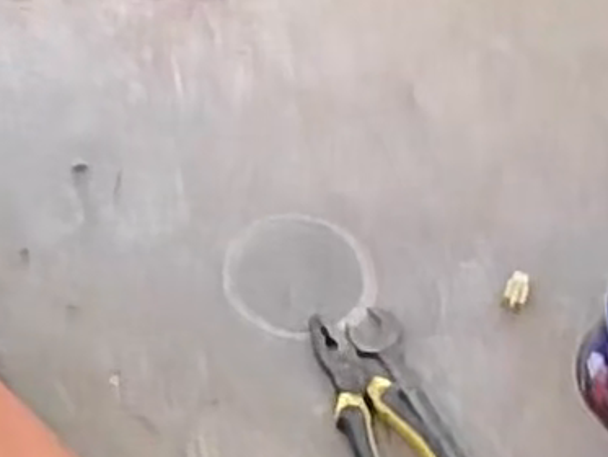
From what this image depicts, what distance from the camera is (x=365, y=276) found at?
88.5cm

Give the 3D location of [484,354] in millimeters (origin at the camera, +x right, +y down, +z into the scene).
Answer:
(134, 94, 859)

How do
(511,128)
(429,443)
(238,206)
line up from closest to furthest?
(429,443), (238,206), (511,128)

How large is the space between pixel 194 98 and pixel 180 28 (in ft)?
0.28

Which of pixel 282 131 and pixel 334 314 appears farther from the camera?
pixel 282 131

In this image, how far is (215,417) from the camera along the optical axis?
807 millimetres

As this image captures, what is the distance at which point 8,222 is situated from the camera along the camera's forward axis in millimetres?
877

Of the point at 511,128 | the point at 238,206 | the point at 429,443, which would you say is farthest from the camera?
the point at 511,128

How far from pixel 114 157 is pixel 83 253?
100 mm

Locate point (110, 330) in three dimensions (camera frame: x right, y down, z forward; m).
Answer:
(-0.148, 0.078, 0.841)

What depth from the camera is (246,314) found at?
2.796 feet

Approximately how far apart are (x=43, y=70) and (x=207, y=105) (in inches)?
6.14

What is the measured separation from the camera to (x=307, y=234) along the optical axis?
0.90 m

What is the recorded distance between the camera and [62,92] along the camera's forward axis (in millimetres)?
966

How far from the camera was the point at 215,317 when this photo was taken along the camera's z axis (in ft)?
2.79

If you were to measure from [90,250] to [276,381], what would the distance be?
0.599ft

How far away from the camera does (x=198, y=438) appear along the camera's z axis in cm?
79.5

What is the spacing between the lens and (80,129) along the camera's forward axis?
3.096 feet

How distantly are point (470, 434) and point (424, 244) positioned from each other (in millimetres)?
167

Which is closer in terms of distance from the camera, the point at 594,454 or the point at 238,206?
the point at 594,454

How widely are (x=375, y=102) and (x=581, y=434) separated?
13.25 inches

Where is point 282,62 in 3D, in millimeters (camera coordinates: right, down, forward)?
(-19, -152, 1010)
